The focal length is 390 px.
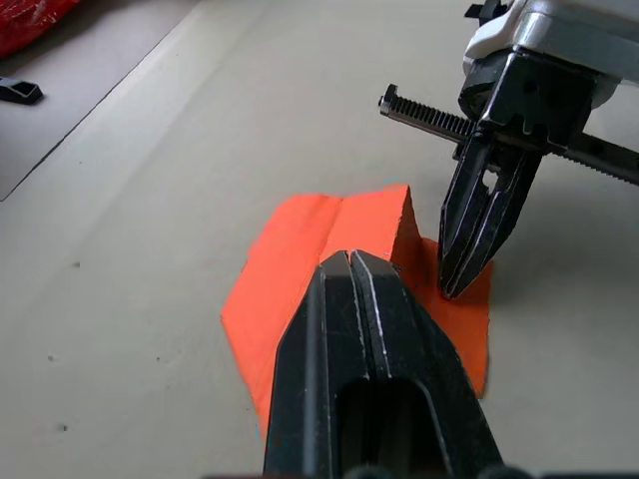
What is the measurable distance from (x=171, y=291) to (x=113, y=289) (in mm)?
27

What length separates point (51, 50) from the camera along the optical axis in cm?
31.5

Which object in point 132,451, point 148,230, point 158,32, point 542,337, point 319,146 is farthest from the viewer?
point 158,32

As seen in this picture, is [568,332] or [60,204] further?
[60,204]

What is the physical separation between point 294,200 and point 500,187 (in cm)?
10.4

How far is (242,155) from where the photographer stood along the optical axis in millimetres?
243

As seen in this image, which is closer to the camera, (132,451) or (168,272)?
(132,451)

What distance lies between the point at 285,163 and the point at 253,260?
74mm

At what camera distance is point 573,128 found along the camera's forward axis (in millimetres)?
147

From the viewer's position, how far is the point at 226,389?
156 millimetres

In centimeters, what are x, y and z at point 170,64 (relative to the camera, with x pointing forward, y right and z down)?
(31.0, -11.8, -13.8)

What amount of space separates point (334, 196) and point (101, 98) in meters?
0.191

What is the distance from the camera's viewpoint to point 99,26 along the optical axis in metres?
0.339

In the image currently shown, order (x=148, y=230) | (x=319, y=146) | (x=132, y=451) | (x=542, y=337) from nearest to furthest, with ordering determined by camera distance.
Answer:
(x=132, y=451), (x=542, y=337), (x=148, y=230), (x=319, y=146)

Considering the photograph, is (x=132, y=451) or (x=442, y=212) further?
(x=442, y=212)

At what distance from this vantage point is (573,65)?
14.0 centimetres

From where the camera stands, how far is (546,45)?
13.8 cm

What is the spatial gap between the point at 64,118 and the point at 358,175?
20.3 cm

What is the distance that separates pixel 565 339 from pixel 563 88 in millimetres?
107

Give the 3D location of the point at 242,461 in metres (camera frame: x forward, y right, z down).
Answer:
(0.141, -0.028, 0.080)

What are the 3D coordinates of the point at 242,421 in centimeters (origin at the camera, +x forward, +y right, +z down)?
(14.9, -2.9, 7.0)

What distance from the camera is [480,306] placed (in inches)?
7.14

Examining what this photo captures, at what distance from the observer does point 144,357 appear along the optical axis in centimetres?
16.3
